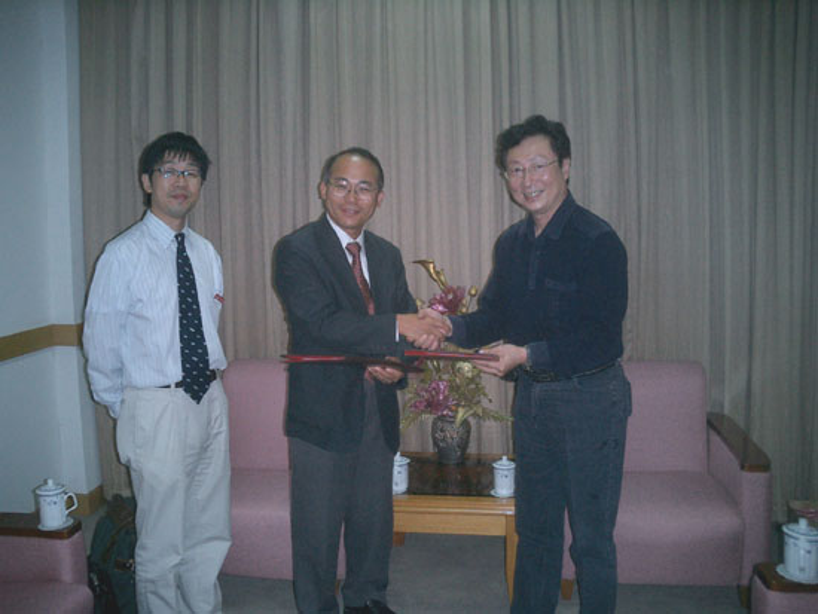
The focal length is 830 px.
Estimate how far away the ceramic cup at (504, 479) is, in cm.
308.3
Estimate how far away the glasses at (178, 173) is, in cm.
247.6
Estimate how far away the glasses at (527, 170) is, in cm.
242.7
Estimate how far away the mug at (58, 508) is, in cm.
243.0
